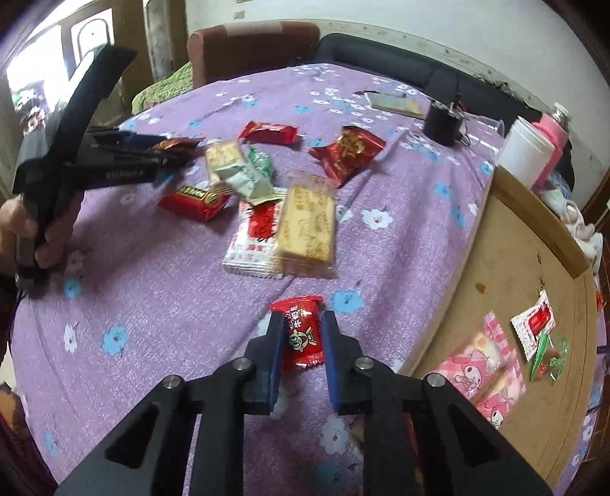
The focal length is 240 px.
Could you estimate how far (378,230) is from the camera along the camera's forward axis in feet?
0.569

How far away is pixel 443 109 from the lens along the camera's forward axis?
249 millimetres

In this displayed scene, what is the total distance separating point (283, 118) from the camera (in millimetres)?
277

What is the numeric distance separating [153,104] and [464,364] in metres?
2.376

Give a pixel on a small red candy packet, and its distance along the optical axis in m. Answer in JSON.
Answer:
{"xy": [303, 336], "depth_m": 0.119}

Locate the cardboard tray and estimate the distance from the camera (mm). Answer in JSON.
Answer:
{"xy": [496, 244], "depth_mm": 170}

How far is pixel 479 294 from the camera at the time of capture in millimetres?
142

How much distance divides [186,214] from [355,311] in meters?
0.148

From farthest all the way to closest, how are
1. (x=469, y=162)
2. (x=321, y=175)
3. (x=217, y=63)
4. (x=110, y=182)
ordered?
(x=217, y=63) > (x=469, y=162) > (x=321, y=175) > (x=110, y=182)

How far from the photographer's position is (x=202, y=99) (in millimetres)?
326

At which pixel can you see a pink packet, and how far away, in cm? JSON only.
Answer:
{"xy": [480, 372], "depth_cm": 9.2}

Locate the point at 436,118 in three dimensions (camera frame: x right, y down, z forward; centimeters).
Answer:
(19.9, -20.7, 26.3)

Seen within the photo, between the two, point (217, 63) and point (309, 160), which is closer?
point (309, 160)

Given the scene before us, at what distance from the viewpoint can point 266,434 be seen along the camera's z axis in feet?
0.312

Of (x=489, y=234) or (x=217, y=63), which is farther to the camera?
(x=217, y=63)

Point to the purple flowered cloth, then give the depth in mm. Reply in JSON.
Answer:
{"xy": [153, 305], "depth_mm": 131}

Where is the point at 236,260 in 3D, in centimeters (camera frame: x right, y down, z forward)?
(-4.3, 0.2, 14.7)

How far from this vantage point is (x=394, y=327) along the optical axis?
13.3 cm

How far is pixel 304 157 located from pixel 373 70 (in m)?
1.391

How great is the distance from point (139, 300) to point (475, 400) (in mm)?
221

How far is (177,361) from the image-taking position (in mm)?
113
